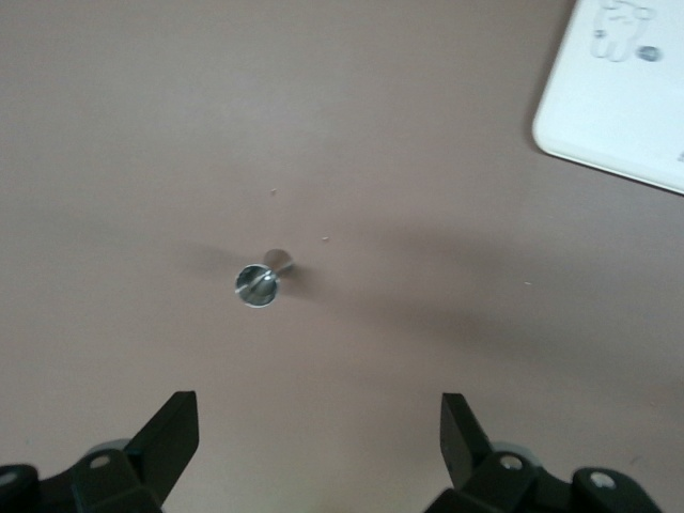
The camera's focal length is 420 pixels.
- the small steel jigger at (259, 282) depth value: 18 in
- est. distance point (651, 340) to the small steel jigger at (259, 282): 21 in
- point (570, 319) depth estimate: 22 in
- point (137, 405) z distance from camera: 24 in
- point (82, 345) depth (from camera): 23 in
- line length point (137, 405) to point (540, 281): 24 in
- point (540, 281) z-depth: 22 in
